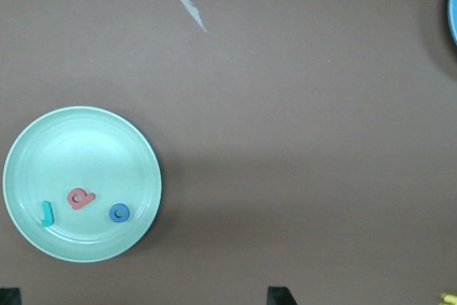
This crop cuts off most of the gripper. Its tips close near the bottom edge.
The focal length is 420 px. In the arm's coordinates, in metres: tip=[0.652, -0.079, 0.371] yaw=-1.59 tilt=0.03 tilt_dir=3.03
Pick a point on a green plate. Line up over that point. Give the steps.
Green plate: pixel (88, 149)
Where the gripper would land: (165, 151)
Offset right in the picture ≈ -0.098 m
Offset up in the picture ≈ 0.005 m
Picture right, in the arm's axes = (cos(yaw), sin(yaw)) = (cos(-1.59), sin(-1.59)) = (-0.019, -1.000)
Picture up, in the arm's axes = (-sin(yaw), cos(yaw)) = (1.000, -0.019)
Move = offset right × picture right + offset up × picture up = -0.098 × (-0.019, -1.000) + 0.005 × (1.000, -0.019) = (0.007, 0.098) m
New position = tip + move = (0.652, -0.079) + (0.007, 0.098) = (0.659, 0.019) m
Length of the move = √(0.007² + 0.098²) = 0.098 m
Already lined up (within 0.02 m)? 0.098 ≥ 0.02, so no
